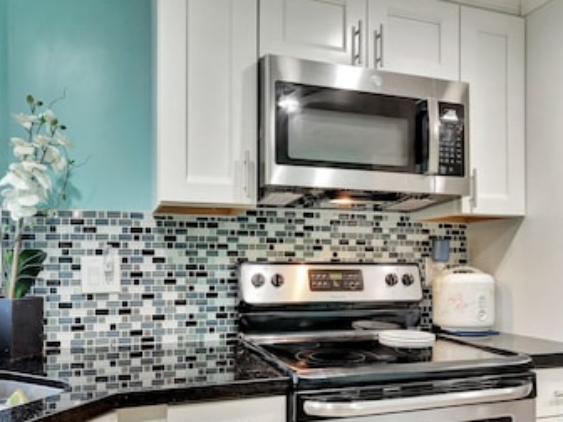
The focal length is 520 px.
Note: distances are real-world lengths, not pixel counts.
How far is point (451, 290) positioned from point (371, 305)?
32cm

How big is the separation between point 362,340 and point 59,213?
118 cm

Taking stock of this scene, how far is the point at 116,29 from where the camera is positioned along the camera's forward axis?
77.5 inches

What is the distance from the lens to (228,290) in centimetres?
195

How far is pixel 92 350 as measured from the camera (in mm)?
1691

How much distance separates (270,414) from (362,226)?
1.05m

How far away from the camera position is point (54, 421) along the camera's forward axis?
991 millimetres

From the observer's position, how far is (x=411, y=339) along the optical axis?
169 centimetres

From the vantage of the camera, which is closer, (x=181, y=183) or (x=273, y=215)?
(x=181, y=183)

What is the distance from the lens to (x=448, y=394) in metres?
1.42

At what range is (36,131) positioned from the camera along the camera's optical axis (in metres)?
1.83

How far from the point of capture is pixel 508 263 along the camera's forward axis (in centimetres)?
213

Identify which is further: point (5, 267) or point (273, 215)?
point (273, 215)

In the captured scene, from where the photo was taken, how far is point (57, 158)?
166 centimetres

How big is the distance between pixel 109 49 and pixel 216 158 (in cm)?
65

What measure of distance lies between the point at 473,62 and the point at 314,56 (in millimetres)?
660

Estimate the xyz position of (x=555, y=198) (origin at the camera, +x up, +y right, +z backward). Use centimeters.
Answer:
(4, 101, -193)

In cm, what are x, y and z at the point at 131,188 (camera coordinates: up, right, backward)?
(8, -55, -191)

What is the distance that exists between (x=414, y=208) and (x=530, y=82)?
65 cm

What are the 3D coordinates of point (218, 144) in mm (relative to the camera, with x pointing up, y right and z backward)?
(207, -204, -1693)
